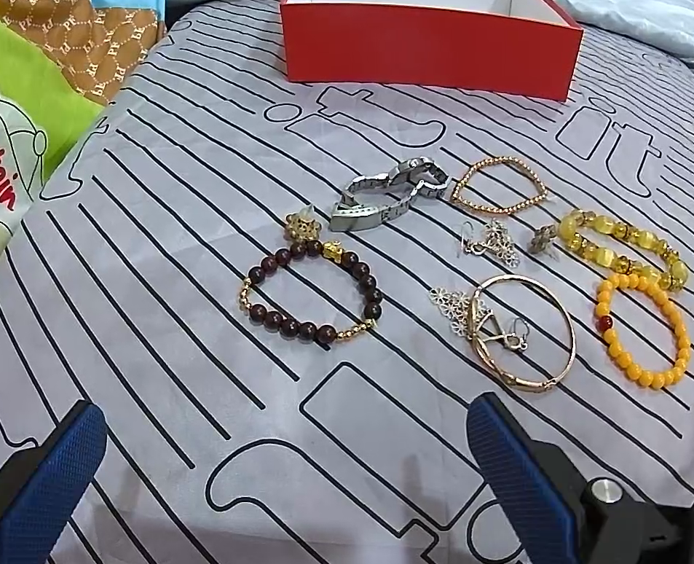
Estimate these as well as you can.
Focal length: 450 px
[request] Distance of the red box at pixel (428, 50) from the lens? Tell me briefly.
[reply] That's 29.1 centimetres.
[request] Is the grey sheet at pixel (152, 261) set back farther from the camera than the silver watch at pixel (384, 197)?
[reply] No
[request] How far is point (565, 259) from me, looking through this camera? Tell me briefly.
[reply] 22.3 centimetres or so.
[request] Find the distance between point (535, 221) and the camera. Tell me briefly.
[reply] Roughly 23.8 centimetres from the viewpoint.
